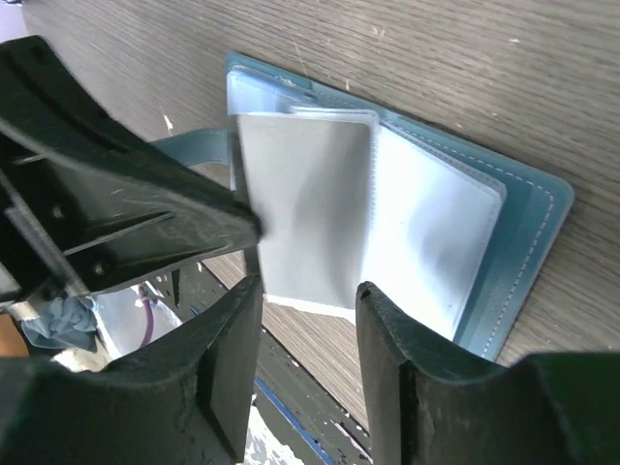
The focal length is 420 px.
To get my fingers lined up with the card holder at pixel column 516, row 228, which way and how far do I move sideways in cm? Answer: Around 6.2 cm to the right.
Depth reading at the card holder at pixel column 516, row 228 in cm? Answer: 12.2 cm, roughly.
